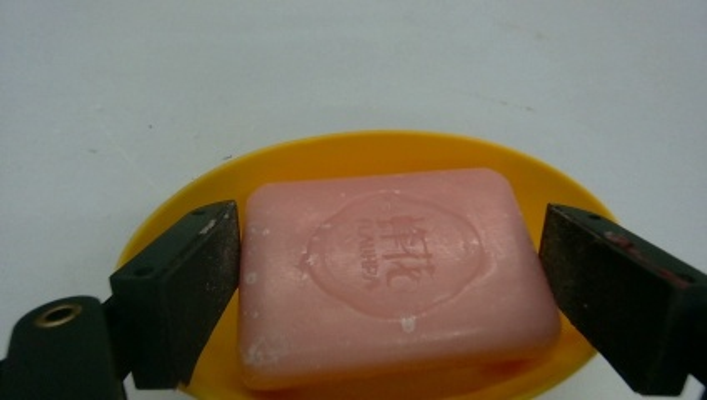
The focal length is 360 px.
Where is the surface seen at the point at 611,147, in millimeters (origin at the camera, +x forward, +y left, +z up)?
(186, -133, 27)

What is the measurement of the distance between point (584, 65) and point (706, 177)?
0.289 ft

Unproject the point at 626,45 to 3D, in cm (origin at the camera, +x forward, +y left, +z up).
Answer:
(23.2, -17.6, 10.0)

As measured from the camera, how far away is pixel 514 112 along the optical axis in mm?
194

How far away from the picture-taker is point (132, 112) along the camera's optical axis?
0.588 feet

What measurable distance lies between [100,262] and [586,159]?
22.3 centimetres

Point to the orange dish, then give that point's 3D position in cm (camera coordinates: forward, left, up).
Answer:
(350,154), at (11.2, 0.1, 1.4)

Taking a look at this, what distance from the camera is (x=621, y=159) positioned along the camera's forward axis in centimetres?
18.2

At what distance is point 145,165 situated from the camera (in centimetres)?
16.4

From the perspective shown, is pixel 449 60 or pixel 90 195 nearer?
pixel 90 195

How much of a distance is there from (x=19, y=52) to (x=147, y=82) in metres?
0.08

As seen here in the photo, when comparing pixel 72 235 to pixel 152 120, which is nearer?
pixel 72 235

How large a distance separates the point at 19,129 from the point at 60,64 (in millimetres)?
46

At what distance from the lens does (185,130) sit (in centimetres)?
17.5

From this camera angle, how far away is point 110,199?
0.15 meters

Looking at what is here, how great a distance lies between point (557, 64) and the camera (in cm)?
21.8

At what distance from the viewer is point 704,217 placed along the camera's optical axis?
0.17 metres

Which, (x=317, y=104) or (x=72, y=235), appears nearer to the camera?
(x=72, y=235)
